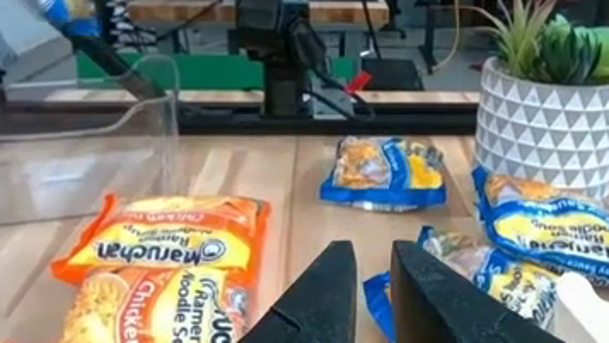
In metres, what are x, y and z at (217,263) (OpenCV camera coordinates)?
(-0.059, 0.063, 0.386)

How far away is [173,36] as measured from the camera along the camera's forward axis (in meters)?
1.645

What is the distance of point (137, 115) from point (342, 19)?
1.220 meters

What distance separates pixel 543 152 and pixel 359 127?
261 millimetres

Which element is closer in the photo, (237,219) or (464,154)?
(237,219)

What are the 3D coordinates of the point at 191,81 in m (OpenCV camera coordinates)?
(-0.322, -0.260, 1.623)

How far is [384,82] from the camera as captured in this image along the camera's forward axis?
2083mm

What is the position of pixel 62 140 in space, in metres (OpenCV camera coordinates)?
(-0.206, -0.026, 0.483)

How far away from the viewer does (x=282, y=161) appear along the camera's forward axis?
62.1cm

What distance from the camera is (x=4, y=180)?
480mm

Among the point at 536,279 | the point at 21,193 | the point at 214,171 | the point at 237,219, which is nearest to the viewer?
the point at 536,279

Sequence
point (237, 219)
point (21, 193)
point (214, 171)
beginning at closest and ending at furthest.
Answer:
point (237, 219), point (21, 193), point (214, 171)

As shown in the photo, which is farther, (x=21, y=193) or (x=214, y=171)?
(x=214, y=171)

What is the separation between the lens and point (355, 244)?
1.509ft

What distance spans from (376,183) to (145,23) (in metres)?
1.385

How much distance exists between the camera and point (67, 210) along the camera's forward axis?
0.502 meters

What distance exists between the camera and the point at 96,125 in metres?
0.673

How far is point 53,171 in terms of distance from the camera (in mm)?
488

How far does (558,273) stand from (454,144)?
0.288 metres

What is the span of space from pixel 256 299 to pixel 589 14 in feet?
14.672

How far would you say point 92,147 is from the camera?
492mm

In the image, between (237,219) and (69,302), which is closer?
(69,302)

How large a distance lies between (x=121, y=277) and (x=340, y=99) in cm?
43.0
